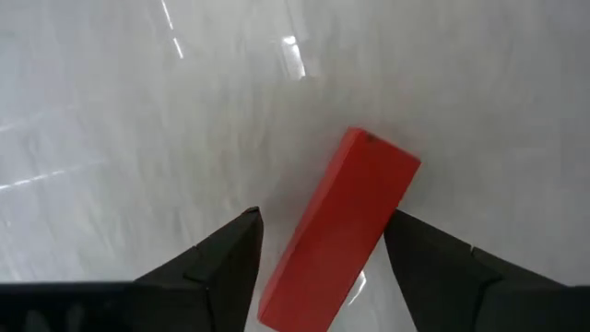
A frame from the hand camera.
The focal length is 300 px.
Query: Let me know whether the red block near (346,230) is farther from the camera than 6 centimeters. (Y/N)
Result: Y
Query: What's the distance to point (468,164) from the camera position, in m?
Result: Somewhere near 0.117 meters.
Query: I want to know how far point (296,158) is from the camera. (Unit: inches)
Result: About 4.5 inches.
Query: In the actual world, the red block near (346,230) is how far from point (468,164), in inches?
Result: Roughly 2.3 inches in a straight line.
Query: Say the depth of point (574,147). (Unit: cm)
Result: I'd say 11.8 centimeters.
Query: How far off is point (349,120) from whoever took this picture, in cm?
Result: The camera is 11.2 centimeters from point (349,120).
